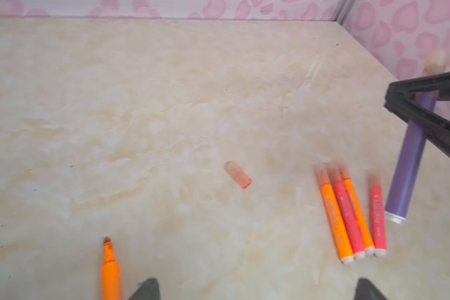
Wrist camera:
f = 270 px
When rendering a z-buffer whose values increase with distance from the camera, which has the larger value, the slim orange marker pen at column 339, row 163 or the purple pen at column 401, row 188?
The slim orange marker pen.
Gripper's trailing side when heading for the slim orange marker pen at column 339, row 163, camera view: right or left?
Left.
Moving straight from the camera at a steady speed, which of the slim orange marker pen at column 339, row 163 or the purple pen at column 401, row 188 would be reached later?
The slim orange marker pen.
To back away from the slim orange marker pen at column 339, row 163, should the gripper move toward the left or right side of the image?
Left.
